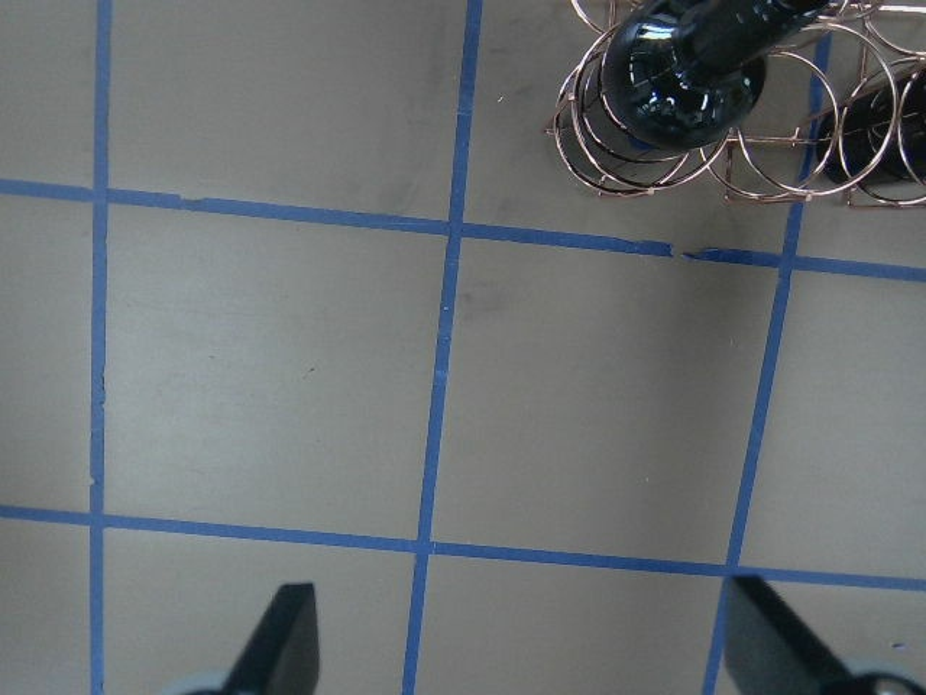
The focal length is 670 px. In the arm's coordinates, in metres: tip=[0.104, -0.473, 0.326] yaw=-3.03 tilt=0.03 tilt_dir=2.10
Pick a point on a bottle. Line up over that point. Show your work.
Bottle: pixel (683, 65)
Spot straight below the gripper: (478, 373)
Gap right in the image ≈ 0.081 m
Gap up in the image ≈ 0.159 m
Image right, in the arm's axes = (cos(yaw), sin(yaw)) = (cos(-3.03), sin(-3.03)) = (-0.994, -0.111)
Image up, in the arm's axes = (-sin(yaw), cos(yaw)) = (0.111, -0.994)
Move = gap right · image right + gap up · image up = 0.081 · (-0.994, -0.111) + 0.159 · (0.111, -0.994) = (-0.063, -0.167) m
Target = tip + move = (0.104, -0.473) + (-0.063, -0.167) = (0.041, -0.640) m
Length of the move = √((-0.063)² + (-0.167)²) = 0.178 m
Lined up before moving (within 0.02 m)? 0.178 ≥ 0.02, so no
